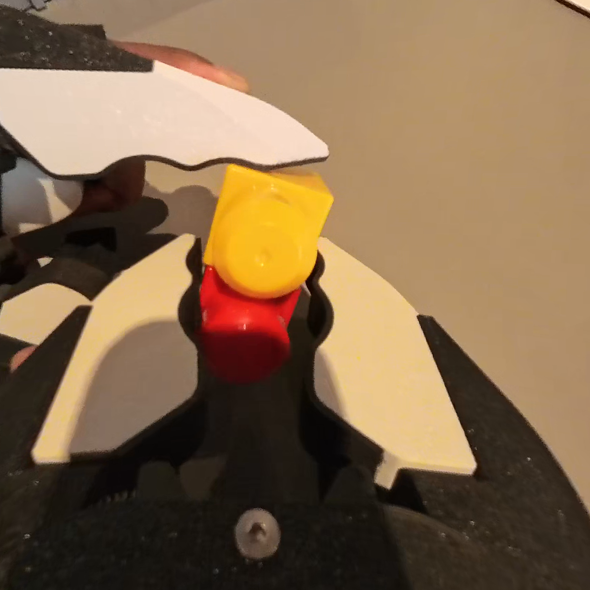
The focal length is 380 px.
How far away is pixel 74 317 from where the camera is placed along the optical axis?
8.5 cm

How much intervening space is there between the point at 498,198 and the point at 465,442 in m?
0.185

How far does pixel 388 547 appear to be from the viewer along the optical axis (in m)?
0.054

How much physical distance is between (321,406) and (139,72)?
9.0cm

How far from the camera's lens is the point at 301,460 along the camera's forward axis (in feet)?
0.564

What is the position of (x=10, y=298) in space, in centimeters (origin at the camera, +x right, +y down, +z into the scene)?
(-9.1, 0.1, 11.3)

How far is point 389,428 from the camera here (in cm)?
7.2

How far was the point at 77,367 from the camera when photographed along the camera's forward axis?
74 mm

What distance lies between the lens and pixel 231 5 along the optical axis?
0.274m

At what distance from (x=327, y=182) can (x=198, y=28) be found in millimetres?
167

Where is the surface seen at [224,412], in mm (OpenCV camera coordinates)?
(-34, 52, 177)

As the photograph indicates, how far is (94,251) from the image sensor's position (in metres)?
0.202

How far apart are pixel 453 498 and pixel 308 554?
2.6 cm

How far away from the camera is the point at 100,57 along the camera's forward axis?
0.284 feet

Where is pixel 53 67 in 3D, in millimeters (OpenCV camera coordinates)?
(-61, -57, 85)

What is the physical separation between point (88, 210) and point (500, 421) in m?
0.155

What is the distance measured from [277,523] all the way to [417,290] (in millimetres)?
162

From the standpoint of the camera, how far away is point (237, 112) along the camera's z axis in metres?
0.101
